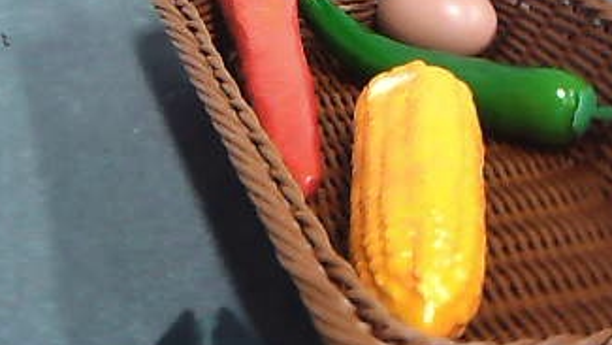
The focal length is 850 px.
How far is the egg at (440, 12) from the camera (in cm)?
41.1
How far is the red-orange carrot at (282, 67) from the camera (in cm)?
36.2
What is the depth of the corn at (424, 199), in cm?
27.1
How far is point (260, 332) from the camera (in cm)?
29.0
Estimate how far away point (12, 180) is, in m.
0.36
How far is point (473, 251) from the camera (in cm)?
25.0
